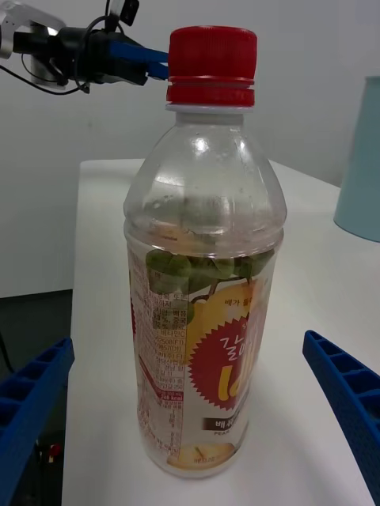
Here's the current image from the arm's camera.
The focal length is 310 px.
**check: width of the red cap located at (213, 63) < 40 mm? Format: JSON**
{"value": true}

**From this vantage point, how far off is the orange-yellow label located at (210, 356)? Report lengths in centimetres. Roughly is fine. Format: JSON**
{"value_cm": 13}

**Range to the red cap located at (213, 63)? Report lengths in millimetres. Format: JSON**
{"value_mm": 97}

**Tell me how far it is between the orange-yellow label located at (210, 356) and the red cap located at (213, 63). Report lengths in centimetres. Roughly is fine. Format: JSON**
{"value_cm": 11}

